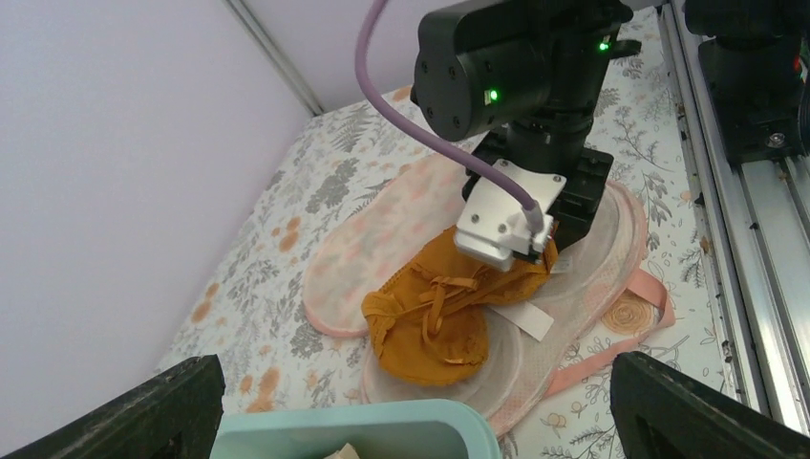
**Question:** Which side of the fingers is the small white label at pixel 524,315 on, and how far over?
**Answer:** 0.104 m to the right

**Question:** How much more must the gripper move forward for its fingers to be level with the small white label at pixel 524,315?
**Answer:** approximately 0.242 m

